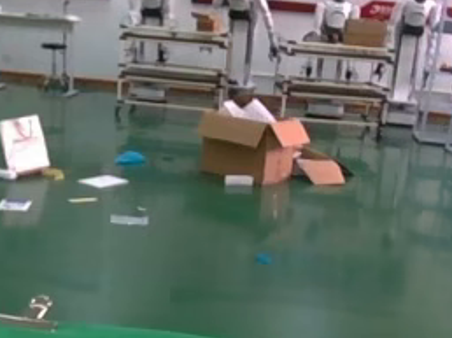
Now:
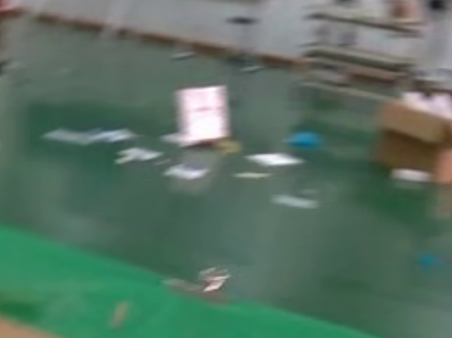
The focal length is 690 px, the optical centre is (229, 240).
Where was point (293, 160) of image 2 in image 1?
[122, 179]
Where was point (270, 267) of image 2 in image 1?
[113, 288]
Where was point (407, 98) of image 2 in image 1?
[225, 107]
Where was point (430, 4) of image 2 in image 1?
[233, 15]
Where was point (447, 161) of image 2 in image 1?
[271, 163]
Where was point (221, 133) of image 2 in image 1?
[44, 162]
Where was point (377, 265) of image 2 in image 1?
[218, 270]
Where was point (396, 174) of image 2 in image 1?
[228, 180]
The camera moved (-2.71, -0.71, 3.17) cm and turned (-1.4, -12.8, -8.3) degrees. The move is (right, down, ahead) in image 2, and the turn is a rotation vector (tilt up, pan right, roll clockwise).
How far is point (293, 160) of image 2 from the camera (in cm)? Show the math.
Match in image 1: (122, 179)
Lens distortion: small
Corrected for the turn = (122, 179) rotated by (1.4, 12.8, 8.3) degrees = (288, 159)
Shift in x = 288 - 293 = -5 px, too small to triangulate
Estimated depth ~ 425.2 cm
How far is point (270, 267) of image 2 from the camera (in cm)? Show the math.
Match in image 1: (113, 288)
Lens distortion: small
Corrected for the turn = (113, 288) rotated by (1.4, 12.8, 8.3) degrees = (263, 265)
Shift in x = 263 - 270 = -7 px, too small to triangulate
Estimated depth ~ 287.2 cm
